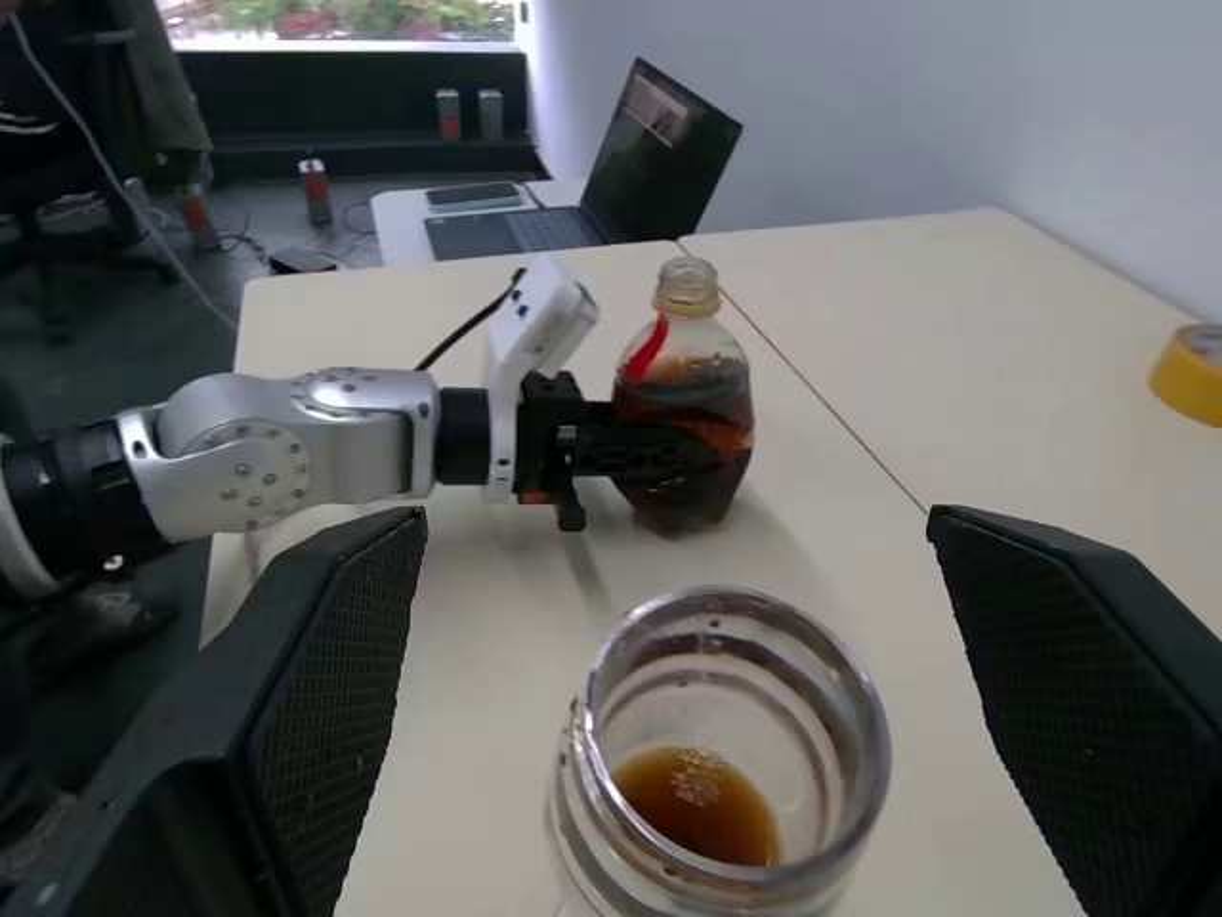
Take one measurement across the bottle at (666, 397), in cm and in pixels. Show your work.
Actual span ≈ 6.8 cm
Edge pixels: (613, 401), (748, 391)
Span in pixels = √((748 - 613)² + (401 - 391)²) = 135 px
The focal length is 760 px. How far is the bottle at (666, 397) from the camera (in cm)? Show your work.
Distance from the camera = focal length · actual span / span in pixels = 760 · 6.8 / 135 = 38.3 cm
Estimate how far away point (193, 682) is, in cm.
6.0
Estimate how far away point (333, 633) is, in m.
0.071
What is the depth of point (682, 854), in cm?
14.1
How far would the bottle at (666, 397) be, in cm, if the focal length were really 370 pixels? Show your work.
Distance from the camera = focal length · actual span / span in pixels = 370 · 6.8 / 135 = 18.6 cm
